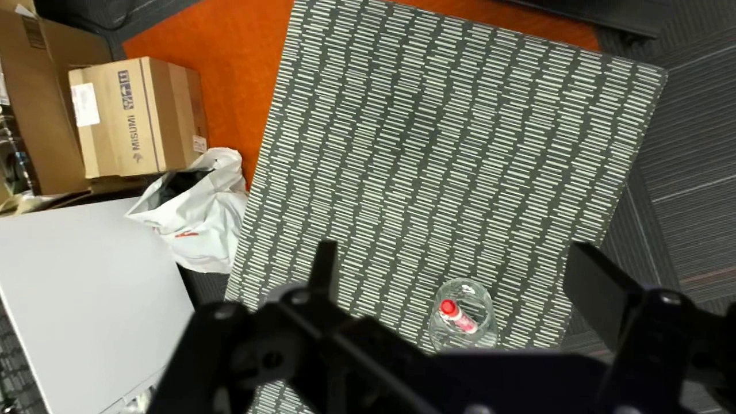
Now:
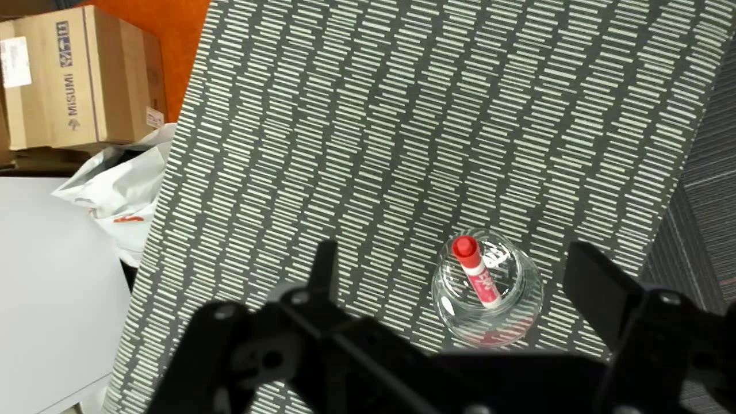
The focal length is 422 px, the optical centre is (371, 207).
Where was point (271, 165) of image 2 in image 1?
[317, 231]
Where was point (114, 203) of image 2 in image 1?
[177, 224]
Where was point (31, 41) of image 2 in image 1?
[98, 87]
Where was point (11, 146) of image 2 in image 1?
[87, 175]
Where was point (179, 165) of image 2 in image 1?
[251, 230]
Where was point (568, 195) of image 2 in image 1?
[524, 256]
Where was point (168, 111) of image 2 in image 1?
[209, 136]
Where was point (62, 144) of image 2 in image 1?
[129, 173]
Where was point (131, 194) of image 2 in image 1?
[190, 216]
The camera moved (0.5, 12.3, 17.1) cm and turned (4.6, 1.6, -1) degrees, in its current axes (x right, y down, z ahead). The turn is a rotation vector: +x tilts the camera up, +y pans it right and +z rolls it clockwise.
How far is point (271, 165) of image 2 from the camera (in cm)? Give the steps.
Same point in image 1: (317, 231)
Lens distortion: small
Without the rotation = (317, 231) rotated by (-4.6, -1.6, 1) degrees = (304, 264)
Shift in y = 264 - 165 = 99 px
Pixels from centre = 264 - 207 = 57 px
Depth = (focal length * move down - pixels from centre * move ahead) / shift = (422 * 12.3 - 57 * 17.1) / 99 = (5190.6 - 974.7) / 99 = 4215.9 / 99 = 42.6 cm
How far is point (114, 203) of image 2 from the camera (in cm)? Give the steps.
Same point in image 1: (177, 224)
Lens distortion: small
Without the rotation = (177, 224) rotated by (-4.6, -1.6, 1) degrees = (161, 255)
Shift in y = 255 - 203 = 52 px
Pixels from centre = 255 - 207 = 48 px
Depth = (focal length * move down - pixels from centre * move ahead) / shift = (422 * 12.3 - 48 * 17.1) / 52 = (5190.6 - 820.8) / 52 = 4369.8 / 52 = 84.0 cm
